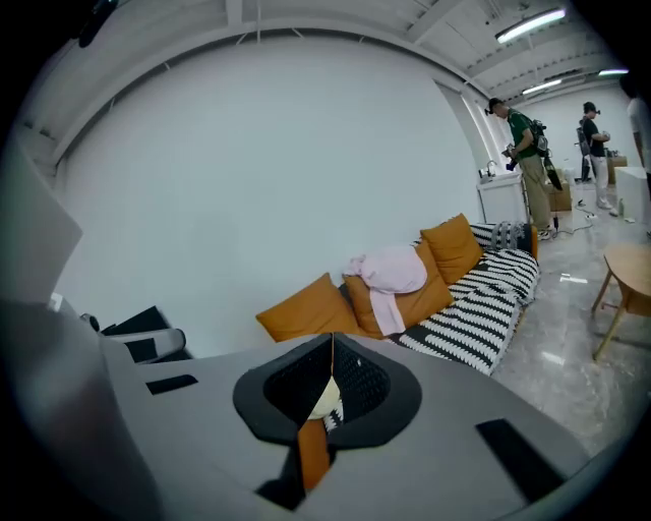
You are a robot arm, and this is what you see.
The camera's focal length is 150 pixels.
**At which pixel can you see a pink garment, and how far away, in millimeters?**
(392, 275), 642 millimeters

**What's the distance to the surface at (414, 273) from the camera position? No need to be exact. Tell me briefly.**
648 millimeters or so.

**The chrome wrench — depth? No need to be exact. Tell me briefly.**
There isn't a chrome wrench in this view.

